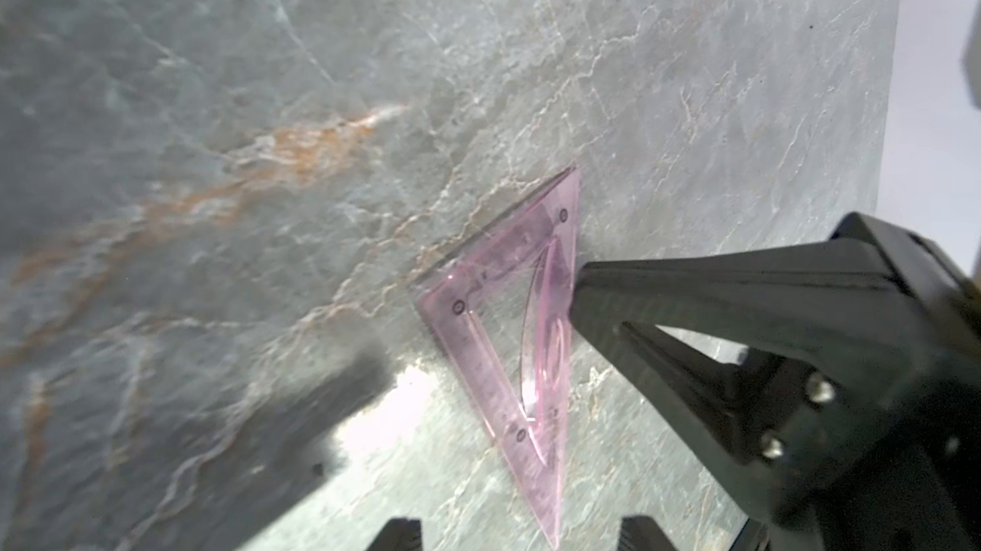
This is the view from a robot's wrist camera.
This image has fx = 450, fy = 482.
* **fingertip distance (the purple triangle ruler located at column 531, row 242):** 8 centimeters
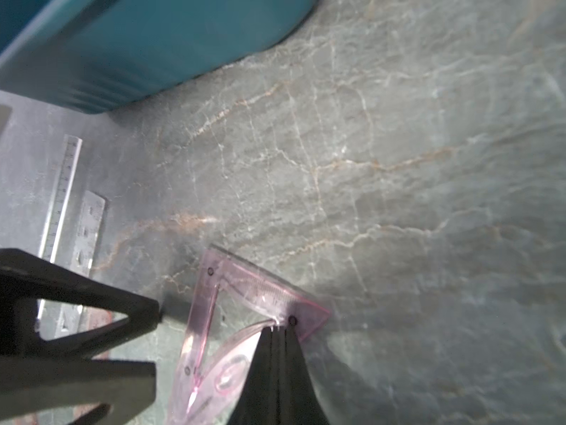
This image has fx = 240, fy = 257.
* **fingertip distance (the dark teal storage box located at column 82, row 55):** 15 centimeters
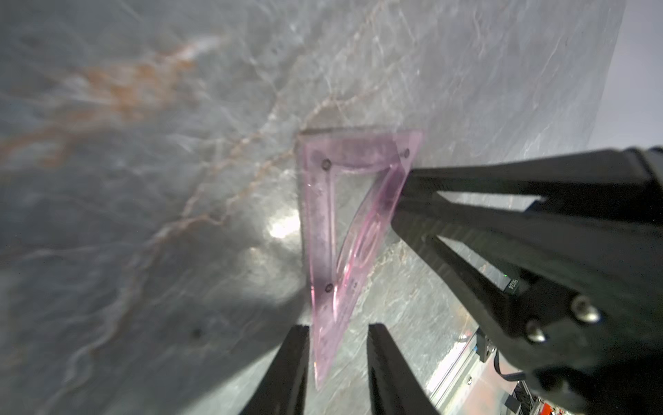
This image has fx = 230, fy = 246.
* **fingertip distance (the purple triangle ruler located at column 346, row 153):** 7 centimeters
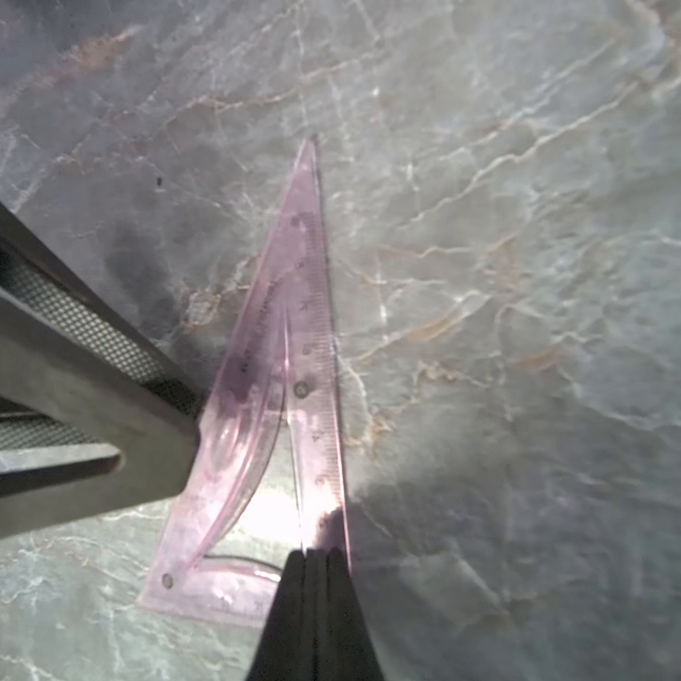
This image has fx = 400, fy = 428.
* **fingertip distance (the purple tinted triangle ruler located at column 276, row 384):** 4 centimeters
